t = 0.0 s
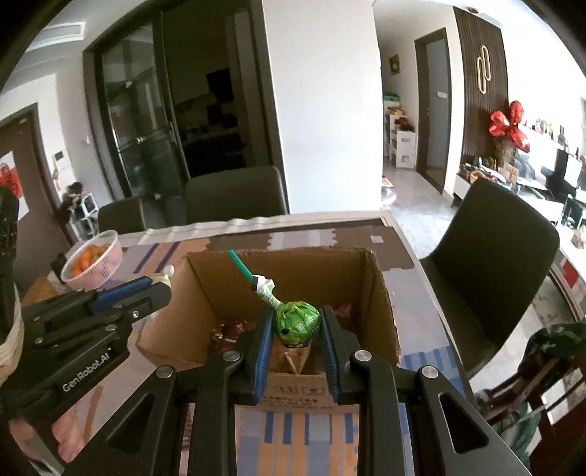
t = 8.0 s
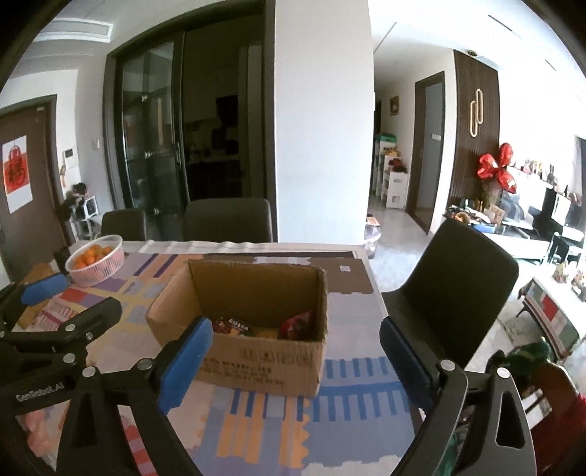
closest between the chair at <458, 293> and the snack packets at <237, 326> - The snack packets.
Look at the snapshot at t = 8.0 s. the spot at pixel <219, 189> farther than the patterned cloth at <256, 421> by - 151 cm.
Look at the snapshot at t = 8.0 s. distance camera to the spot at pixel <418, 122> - 261 cm.
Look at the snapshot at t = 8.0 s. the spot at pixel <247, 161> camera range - 158 cm.
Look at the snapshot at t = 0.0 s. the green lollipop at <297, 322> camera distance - 10 cm.
